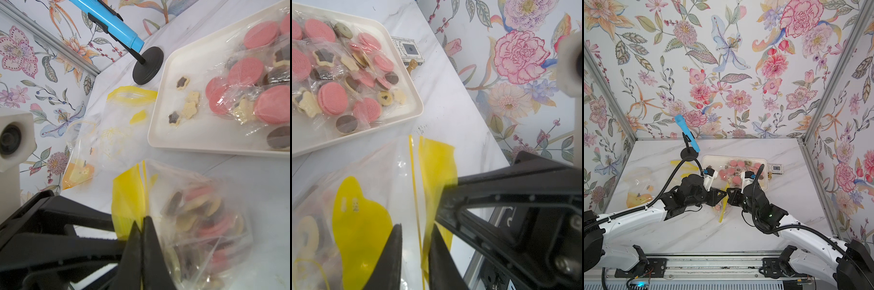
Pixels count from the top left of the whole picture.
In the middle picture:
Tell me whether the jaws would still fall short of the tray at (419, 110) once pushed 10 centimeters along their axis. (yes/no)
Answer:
yes
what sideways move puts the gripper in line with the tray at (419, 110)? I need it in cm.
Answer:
right 0.9 centimeters
